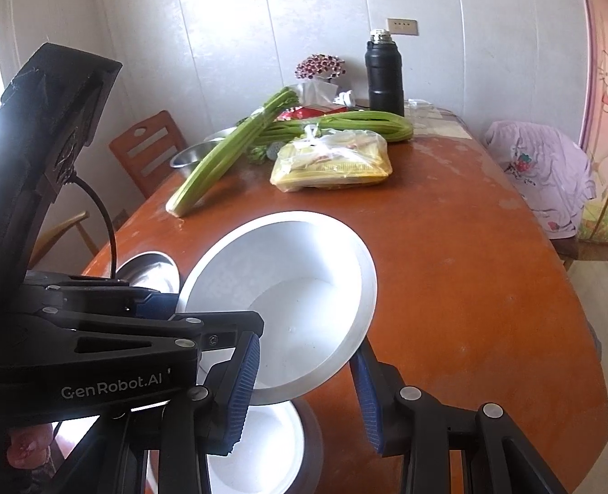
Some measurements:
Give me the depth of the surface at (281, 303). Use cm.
The camera sees the surface at (281, 303) at a depth of 17.6 centimeters.

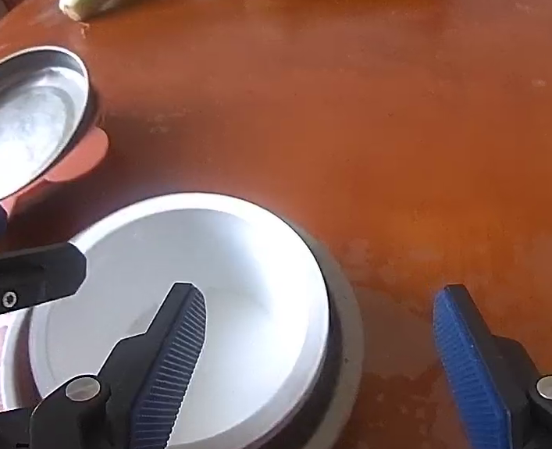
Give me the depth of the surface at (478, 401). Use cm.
The camera sees the surface at (478, 401) at a depth of 8.4 centimeters.

